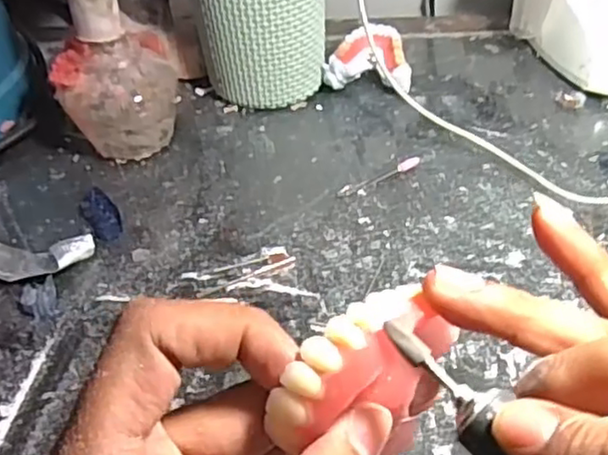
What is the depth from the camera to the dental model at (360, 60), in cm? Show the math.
Edges: (322, 69), (411, 69)
True size across the view ≈ 6.7 cm
Apparent size = 411 - 322 = 89 px
Focal length ≈ 670 px
Distance from the camera = focal length · true size / apparent size = 670 · 6.7 / 89 = 50.4 cm
